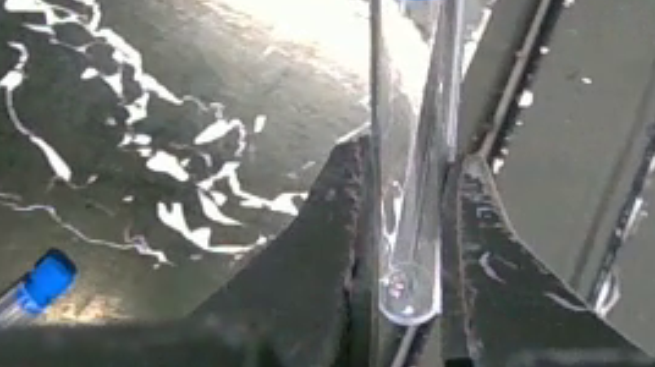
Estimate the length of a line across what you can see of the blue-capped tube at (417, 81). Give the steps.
Actual size ~ 1.3 cm
Endpoints: (373, 83), (461, 80)
Size in pixels = sqrt((461 - 373)**2 + (83 - 80)**2) = 88 px
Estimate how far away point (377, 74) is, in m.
0.137
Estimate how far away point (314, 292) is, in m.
0.088
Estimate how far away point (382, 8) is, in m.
0.127
